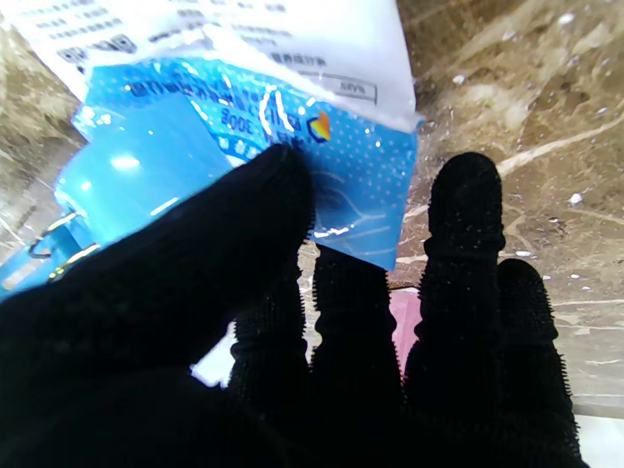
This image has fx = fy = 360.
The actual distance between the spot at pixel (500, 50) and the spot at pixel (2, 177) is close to 28 centimeters.
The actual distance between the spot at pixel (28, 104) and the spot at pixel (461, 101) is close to 17 centimeters.
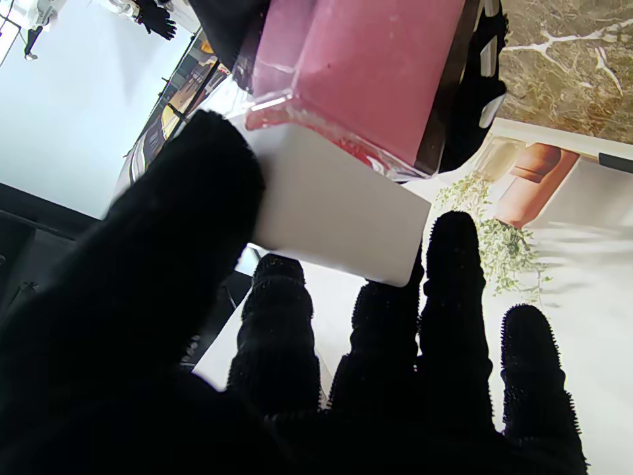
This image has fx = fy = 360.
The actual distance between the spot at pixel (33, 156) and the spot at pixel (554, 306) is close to 394 centimeters.
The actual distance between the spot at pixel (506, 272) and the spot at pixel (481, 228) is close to 10 centimeters.
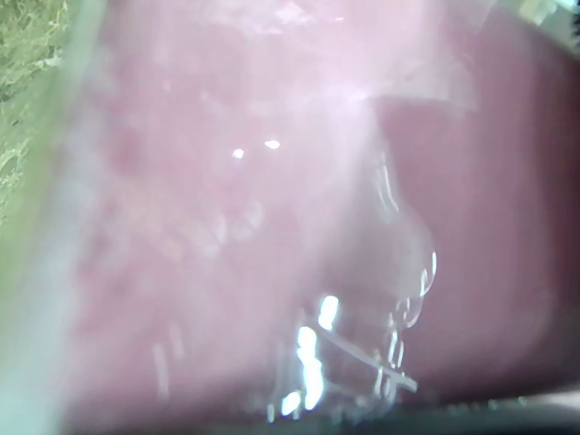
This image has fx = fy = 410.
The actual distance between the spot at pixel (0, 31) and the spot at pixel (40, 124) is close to 9 centimeters.
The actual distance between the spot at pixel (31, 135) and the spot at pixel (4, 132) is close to 3 centimeters.
